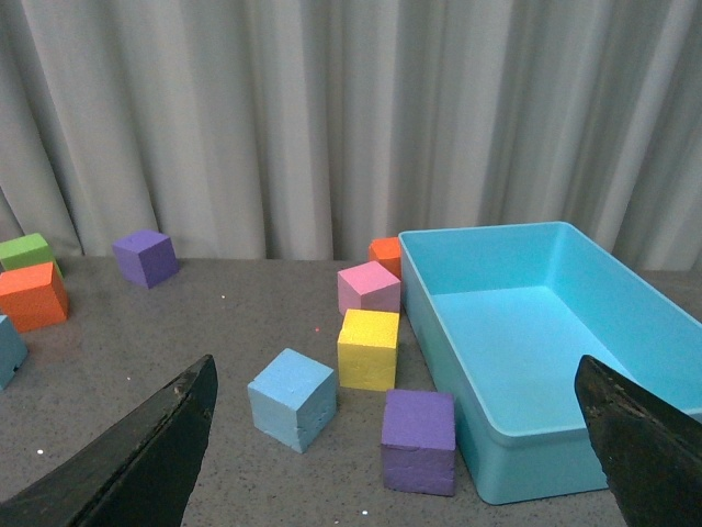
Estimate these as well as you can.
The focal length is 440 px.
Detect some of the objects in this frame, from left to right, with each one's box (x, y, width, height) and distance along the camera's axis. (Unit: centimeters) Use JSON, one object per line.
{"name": "orange cube", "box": [0, 262, 68, 71], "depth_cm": 54.7}
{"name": "light blue cube", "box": [0, 315, 27, 75], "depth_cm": 49.6}
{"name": "green cube", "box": [0, 233, 60, 41], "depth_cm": 63.8}
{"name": "purple cube", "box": [112, 229, 67, 60], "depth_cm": 63.3}
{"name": "light blue cube", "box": [248, 348, 89, 105], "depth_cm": 38.3}
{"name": "yellow cube", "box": [338, 309, 61, 82], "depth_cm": 44.4}
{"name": "pink cube", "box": [338, 261, 62, 54], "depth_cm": 53.3}
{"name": "orange cube", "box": [369, 237, 32, 43], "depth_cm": 60.9}
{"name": "purple cube", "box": [381, 389, 75, 107], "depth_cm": 34.3}
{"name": "blue plastic bin", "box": [399, 223, 303, 281], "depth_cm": 56.6}

